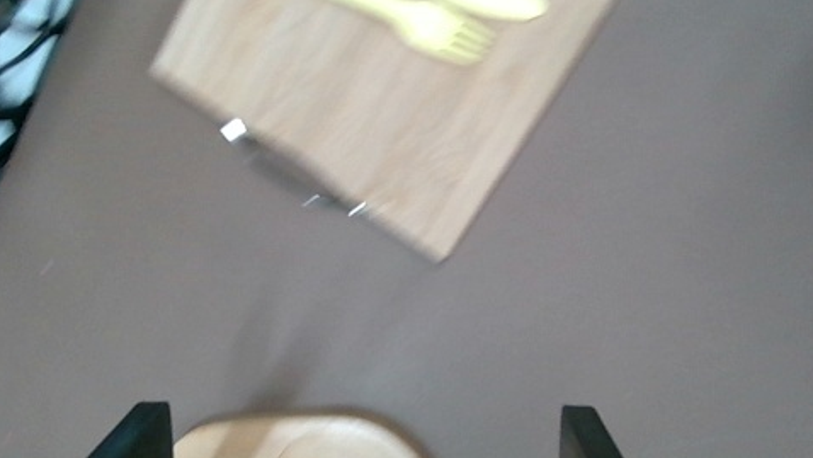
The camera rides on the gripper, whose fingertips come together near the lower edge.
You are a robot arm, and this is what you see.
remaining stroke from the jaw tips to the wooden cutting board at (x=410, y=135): 26.2 cm
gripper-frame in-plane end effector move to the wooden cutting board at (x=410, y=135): right: 1.2 cm, up: 7.7 cm
